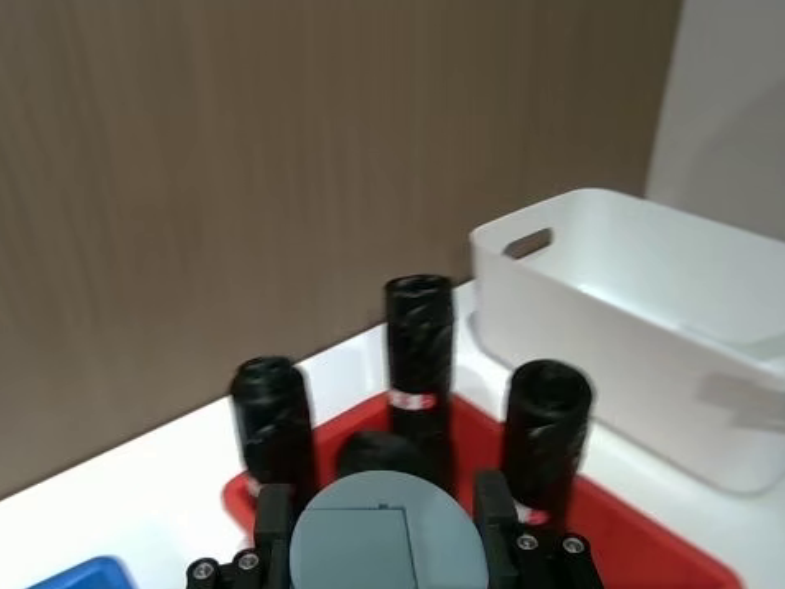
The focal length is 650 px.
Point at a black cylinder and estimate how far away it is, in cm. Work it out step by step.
Pixel: (548, 394)
Endpoints: (503, 437), (581, 450)
Apparent span = √((581 − 503)² + (450 − 437)²) = 79 px
Actual span ≈ 3.8 cm
Distance = focal length × actual span ÷ apparent span = 650 × 3.8 ÷ 79 = 31.3 cm
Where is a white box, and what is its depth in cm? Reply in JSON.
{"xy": [769, 331], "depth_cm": 57.2}
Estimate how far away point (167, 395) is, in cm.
54.8
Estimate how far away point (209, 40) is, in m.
0.455
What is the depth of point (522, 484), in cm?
32.5
